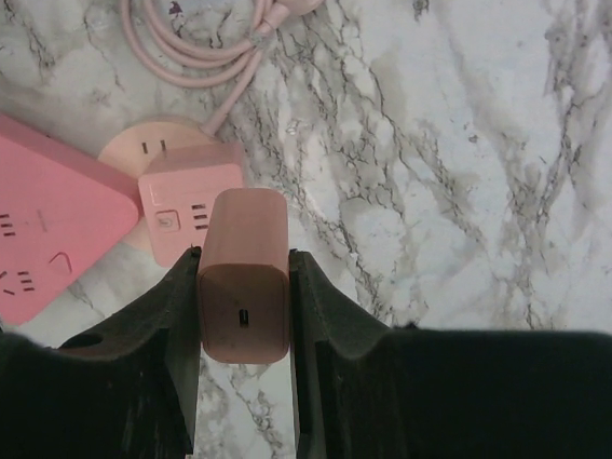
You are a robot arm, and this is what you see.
Determine whether the salmon-pink rectangular plug block at pixel (244,298) is wider than 1.2 cm. Yes or no? -> Yes.
Camera-to-salmon-pink rectangular plug block at pixel (244,298) range? A rough figure will do. Use a full sentence. -> In camera coordinates, the salmon-pink rectangular plug block at pixel (244,298) has a depth of 12 cm.
how long the salmon-pink rectangular plug block at pixel (244,298) is? A rough figure will do. Use a full sentence. -> The estimate for the length of the salmon-pink rectangular plug block at pixel (244,298) is 6 cm.
